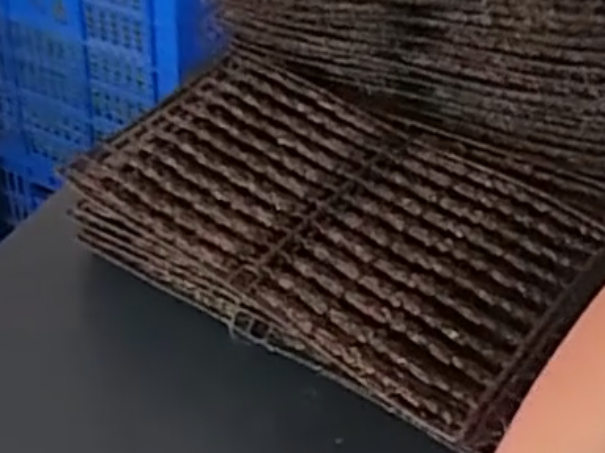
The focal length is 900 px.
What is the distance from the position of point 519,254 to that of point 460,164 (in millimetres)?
96

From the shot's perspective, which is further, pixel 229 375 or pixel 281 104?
pixel 281 104

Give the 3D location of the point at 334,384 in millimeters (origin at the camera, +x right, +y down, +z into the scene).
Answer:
(23, 116, 665)

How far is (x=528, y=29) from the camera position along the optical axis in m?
0.70

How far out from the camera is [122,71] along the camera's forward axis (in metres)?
1.20

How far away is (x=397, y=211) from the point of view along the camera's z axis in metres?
0.68

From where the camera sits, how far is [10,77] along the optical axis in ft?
4.19

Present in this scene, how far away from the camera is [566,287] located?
63.1cm

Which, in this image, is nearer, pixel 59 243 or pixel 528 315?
pixel 528 315

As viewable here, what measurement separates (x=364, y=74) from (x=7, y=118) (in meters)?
0.73

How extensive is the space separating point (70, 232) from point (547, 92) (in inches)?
15.47

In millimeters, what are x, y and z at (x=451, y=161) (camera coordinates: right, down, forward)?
(114, -50, 716)

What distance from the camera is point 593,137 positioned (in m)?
0.74

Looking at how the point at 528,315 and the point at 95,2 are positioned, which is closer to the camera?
the point at 528,315

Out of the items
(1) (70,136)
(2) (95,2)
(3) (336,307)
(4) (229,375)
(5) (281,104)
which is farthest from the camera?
(1) (70,136)

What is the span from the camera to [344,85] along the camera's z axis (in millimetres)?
817

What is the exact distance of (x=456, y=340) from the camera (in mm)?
599

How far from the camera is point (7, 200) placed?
57.36 inches

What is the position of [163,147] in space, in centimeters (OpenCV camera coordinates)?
(-11.0, -6.3, 71.1)

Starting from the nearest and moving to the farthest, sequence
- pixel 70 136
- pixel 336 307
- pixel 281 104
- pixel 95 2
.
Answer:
pixel 336 307, pixel 281 104, pixel 95 2, pixel 70 136

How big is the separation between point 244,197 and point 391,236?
0.368ft

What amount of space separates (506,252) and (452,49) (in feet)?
0.61

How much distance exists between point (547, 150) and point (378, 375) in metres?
0.29
